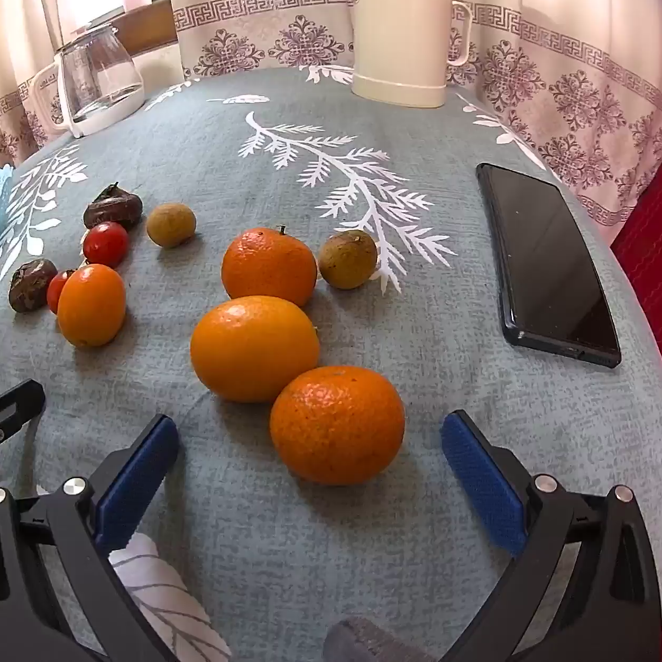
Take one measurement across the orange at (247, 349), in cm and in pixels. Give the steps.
True size ~ 4.1 cm
Opposite edges: (205, 384), (299, 308)
Size in pixels = sqrt((299 - 205)**2 + (384 - 308)**2) = 121 px
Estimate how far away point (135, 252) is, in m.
0.176
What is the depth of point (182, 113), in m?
0.331
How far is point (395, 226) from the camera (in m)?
0.173
